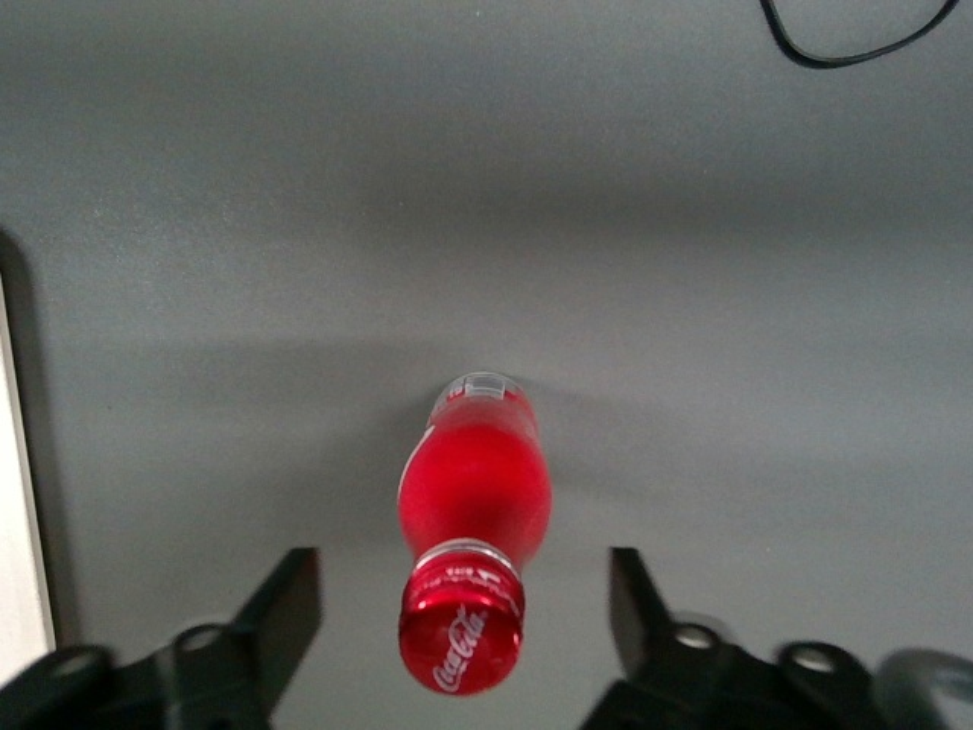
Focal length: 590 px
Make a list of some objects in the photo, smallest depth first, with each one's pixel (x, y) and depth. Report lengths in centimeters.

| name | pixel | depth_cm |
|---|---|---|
| red coca-cola bottle | [475, 498] | 15.3 |
| black cable | [792, 52] | 27.5 |
| light wooden board | [26, 625] | 31.8 |

